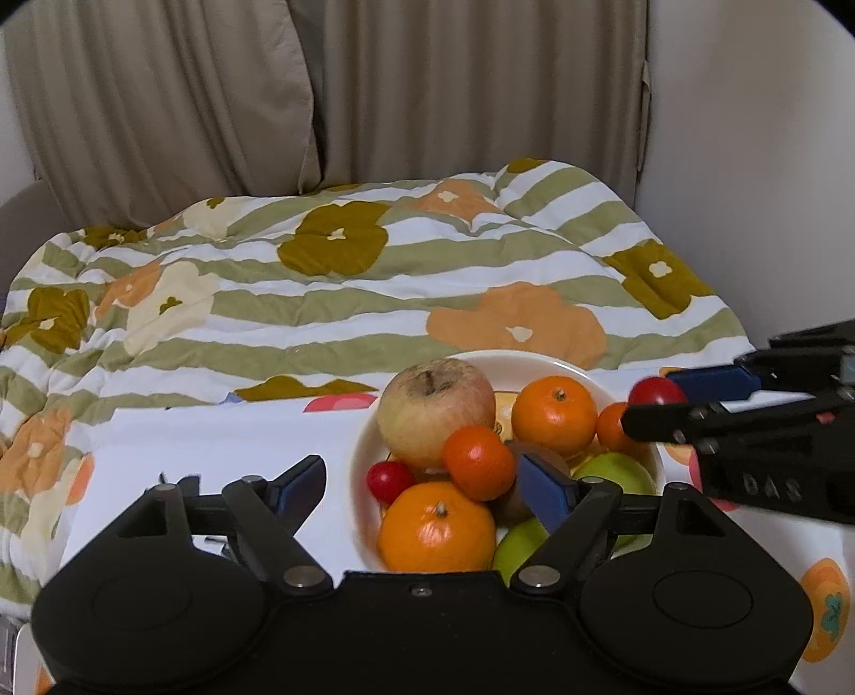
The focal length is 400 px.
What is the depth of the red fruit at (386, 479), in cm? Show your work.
Actual size ≈ 2.6 cm
Edge pixels: (371, 493), (404, 464)
Size in the image = √((404 - 371)² + (493 - 464)²) = 44 px
Depth = focal length × actual size / size in the image = 400 × 2.6 / 44 = 23.6 cm
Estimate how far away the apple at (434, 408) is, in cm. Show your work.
Actual size ≈ 7.1 cm
Edge pixels: (387, 446), (482, 372)
Size in the image = √((482 - 387)² + (446 - 372)²) = 120 px
Depth = focal length × actual size / size in the image = 400 × 7.1 / 120 = 23.7 cm
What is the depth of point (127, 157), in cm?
94.8
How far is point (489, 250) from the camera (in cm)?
73.2
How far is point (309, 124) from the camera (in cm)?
86.6
